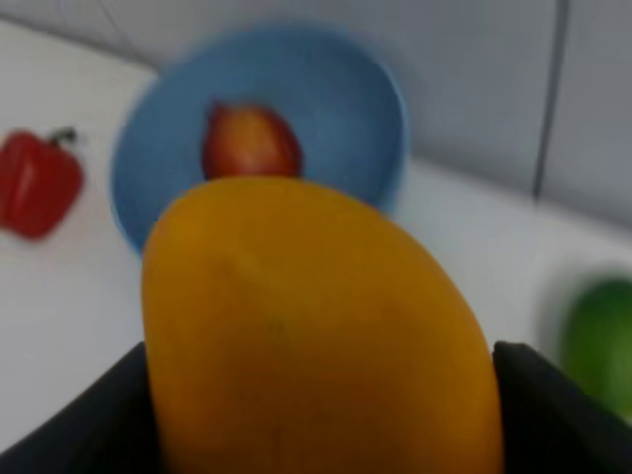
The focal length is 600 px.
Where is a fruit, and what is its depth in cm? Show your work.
Location: (249, 140)
Endpoints: (204, 141), (295, 139)
Size in pixels = √((295 − 204)² + (141 − 139)²) = 91 px
Physical size ≈ 6.8 cm
Depth = focal length × physical size / size in pixels = 600 × 6.8 / 91 = 44.8 cm
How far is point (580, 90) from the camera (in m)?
0.34
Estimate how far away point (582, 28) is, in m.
0.30
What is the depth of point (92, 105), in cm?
57.4
